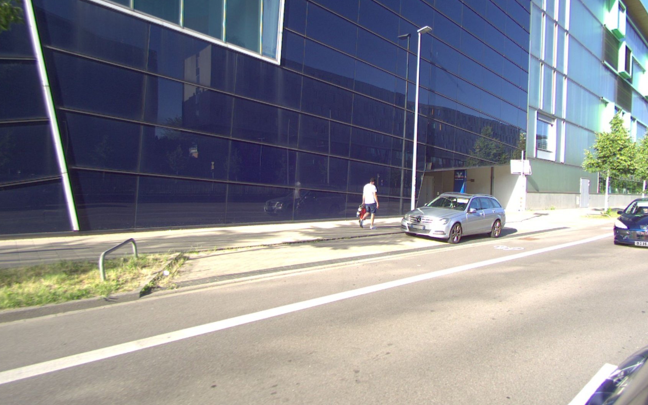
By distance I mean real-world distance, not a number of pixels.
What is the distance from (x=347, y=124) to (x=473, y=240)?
649 centimetres

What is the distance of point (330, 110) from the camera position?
580 inches

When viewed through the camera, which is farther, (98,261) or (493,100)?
(493,100)

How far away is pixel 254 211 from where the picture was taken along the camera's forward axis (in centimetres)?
1271

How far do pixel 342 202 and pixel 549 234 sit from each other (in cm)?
779

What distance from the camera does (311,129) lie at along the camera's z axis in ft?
46.4

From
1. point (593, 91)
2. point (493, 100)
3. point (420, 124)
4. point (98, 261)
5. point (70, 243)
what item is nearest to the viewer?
point (98, 261)

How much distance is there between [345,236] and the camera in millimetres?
11432

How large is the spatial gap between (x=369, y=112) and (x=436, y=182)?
29.3 feet

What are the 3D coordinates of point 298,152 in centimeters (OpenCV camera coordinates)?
(-94, -178, 1380)

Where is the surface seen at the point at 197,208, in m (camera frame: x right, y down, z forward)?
(-3.83, 0.16, 11.40)

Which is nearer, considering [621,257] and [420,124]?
[621,257]

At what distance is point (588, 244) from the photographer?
11533 mm

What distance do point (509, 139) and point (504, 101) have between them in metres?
2.51

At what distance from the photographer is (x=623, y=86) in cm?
4335

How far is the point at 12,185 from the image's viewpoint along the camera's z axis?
843cm

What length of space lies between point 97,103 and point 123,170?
175 cm

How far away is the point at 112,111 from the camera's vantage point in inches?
382

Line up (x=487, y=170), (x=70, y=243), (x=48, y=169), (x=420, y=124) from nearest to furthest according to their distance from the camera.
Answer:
1. (x=70, y=243)
2. (x=48, y=169)
3. (x=420, y=124)
4. (x=487, y=170)

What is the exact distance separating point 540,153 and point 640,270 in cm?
2415

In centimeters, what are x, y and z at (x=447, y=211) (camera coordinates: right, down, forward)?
(377, 27, 1175)

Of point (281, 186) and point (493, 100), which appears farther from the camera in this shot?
point (493, 100)

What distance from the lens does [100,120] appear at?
952 cm
